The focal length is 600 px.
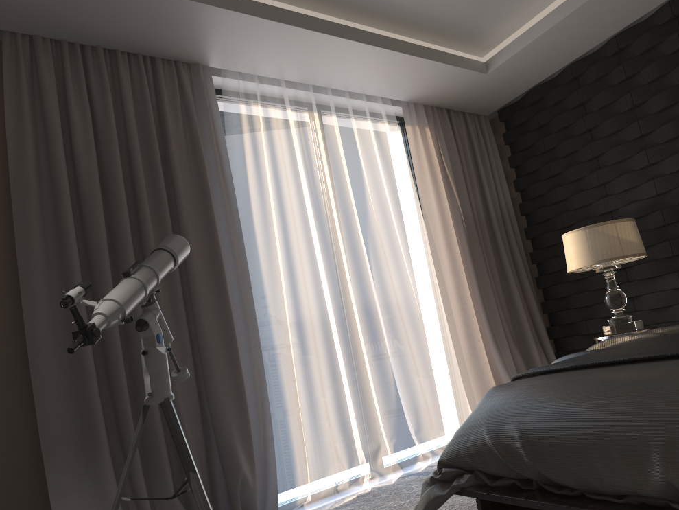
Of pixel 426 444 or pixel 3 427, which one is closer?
pixel 3 427

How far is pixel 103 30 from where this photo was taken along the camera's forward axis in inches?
119

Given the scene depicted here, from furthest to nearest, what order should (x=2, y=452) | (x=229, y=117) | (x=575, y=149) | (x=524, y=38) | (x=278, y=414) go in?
(x=575, y=149) → (x=524, y=38) → (x=229, y=117) → (x=278, y=414) → (x=2, y=452)

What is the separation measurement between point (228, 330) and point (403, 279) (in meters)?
1.37

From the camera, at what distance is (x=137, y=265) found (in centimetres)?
235

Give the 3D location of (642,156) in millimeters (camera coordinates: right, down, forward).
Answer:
(1942, -633, 3687)

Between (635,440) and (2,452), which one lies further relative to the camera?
(2,452)

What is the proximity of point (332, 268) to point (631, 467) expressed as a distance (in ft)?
7.91

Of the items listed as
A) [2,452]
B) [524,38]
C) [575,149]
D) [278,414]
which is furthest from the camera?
[575,149]

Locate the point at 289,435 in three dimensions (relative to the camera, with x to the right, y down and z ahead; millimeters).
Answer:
(-264, 957, 3258)

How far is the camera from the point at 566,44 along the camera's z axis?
12.6 feet

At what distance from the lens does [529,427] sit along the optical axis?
5.88 ft

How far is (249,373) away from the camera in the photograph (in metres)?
3.11

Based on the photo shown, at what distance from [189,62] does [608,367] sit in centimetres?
271

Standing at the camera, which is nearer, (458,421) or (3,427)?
(3,427)

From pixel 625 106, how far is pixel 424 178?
56.1 inches

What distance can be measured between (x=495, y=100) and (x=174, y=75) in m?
2.48

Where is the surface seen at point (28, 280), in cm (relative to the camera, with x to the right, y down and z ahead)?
(-131, 11, 272)

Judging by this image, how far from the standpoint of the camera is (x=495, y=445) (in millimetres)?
1898

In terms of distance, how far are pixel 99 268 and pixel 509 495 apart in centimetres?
200

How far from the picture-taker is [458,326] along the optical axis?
13.7 feet

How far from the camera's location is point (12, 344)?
8.91 ft

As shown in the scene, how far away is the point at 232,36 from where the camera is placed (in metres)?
3.21
